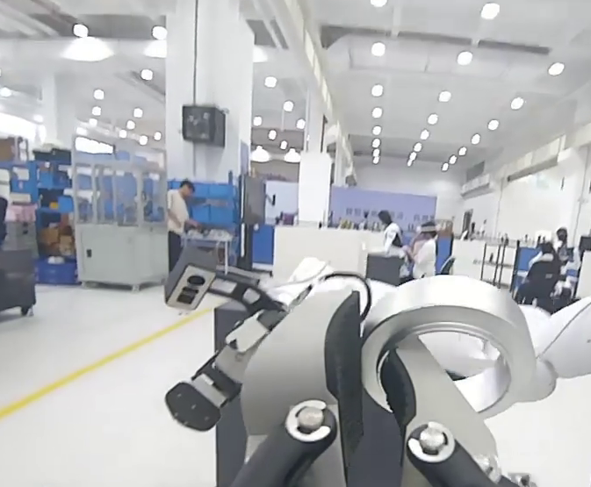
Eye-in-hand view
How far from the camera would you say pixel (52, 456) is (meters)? 2.005 m
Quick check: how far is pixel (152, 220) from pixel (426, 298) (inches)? 250.8 in
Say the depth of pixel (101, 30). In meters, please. 7.528 m
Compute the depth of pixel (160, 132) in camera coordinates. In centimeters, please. 736.9 cm
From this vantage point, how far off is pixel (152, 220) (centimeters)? 617.1 cm
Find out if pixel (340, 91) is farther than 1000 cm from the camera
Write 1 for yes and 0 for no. 0
